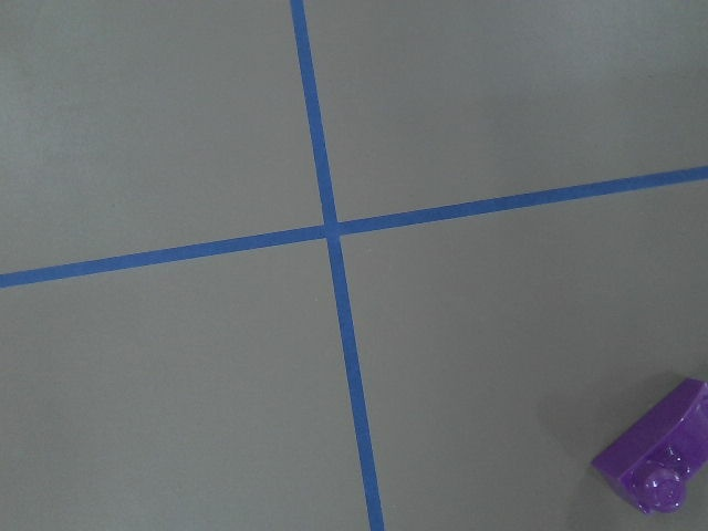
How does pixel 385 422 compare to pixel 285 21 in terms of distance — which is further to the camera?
pixel 285 21

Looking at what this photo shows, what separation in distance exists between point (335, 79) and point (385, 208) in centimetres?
10.5

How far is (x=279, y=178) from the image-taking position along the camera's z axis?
37.9 centimetres

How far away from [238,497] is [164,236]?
0.193 metres

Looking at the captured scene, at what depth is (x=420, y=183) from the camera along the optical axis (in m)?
0.379

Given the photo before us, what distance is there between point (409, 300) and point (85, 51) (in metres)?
0.307

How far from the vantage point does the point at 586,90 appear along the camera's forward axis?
0.385 metres

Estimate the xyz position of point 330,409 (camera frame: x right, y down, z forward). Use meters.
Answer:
(-0.017, 0.100, 0.365)

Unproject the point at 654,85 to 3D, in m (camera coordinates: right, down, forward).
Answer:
(0.225, -0.138, 0.386)

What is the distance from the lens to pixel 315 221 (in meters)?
0.377

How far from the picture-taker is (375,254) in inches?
14.75

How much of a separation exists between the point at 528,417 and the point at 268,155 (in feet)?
0.874

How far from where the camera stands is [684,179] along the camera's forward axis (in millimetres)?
379

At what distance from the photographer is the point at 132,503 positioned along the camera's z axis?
1.181 feet

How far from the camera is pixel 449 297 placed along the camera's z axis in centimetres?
37.2

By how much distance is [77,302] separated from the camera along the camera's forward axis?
37.2 centimetres

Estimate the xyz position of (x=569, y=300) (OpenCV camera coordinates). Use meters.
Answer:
(0.155, 0.023, 0.372)

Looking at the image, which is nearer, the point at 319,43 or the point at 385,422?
the point at 385,422

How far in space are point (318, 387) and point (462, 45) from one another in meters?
0.276

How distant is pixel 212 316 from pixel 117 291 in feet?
0.235
